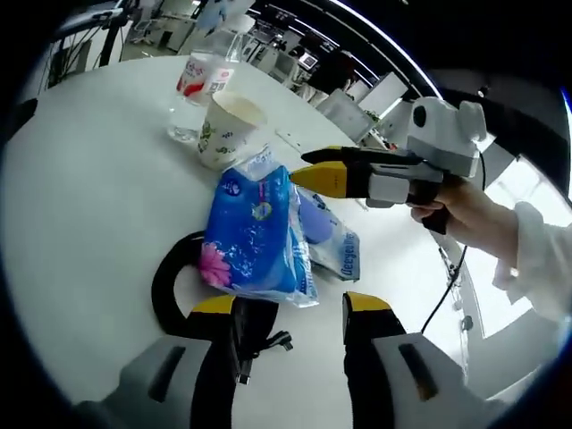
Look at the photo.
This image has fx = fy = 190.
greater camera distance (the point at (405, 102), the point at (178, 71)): The point at (405, 102)
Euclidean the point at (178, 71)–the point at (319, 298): 56.5cm
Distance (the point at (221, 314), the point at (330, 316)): 16.0cm
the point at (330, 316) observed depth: 19.5cm
